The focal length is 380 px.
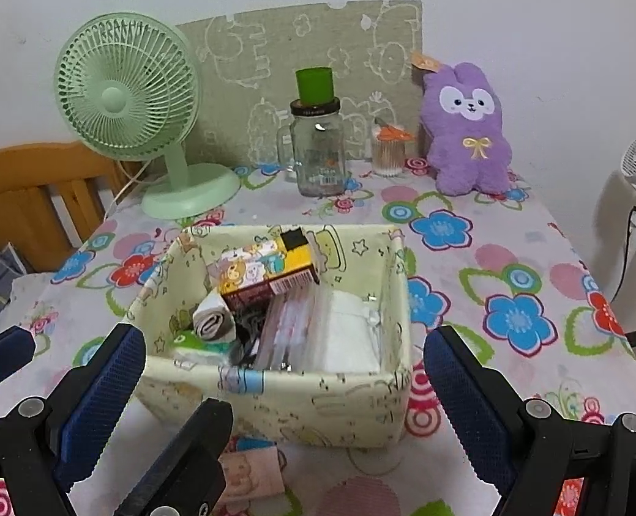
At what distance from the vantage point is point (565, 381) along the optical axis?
26.9 cm

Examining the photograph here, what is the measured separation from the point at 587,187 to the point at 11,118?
1324 mm

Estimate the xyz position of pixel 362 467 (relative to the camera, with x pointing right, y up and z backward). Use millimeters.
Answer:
(35, -153, -243)

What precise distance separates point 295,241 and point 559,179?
25.89 inches

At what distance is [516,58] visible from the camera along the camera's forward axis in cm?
53.1

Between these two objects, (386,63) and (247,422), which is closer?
(247,422)

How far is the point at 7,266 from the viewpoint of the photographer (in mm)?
759

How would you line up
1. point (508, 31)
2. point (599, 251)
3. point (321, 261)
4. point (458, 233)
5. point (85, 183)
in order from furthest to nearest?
point (599, 251), point (85, 183), point (508, 31), point (458, 233), point (321, 261)

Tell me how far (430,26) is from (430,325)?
480mm

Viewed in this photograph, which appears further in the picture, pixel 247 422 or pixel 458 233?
pixel 458 233

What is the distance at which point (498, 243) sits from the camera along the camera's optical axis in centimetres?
43.2

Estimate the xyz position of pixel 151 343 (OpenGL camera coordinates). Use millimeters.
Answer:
(-124, -67, -261)

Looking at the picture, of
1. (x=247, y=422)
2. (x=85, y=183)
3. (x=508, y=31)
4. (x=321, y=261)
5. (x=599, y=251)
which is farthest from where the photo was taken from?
(x=599, y=251)

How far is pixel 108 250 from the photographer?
0.494 metres

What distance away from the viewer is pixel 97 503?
0.211 metres

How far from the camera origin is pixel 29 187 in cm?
70.7

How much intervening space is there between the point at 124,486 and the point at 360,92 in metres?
0.635

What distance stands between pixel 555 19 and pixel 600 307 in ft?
1.663

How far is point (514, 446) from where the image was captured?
0.066 m

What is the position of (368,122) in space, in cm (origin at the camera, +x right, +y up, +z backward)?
(9.1, 23.6, -63.0)

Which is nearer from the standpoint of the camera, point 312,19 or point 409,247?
point 409,247

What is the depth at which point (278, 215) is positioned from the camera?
1.745 feet

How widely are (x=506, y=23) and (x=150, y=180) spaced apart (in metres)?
0.732
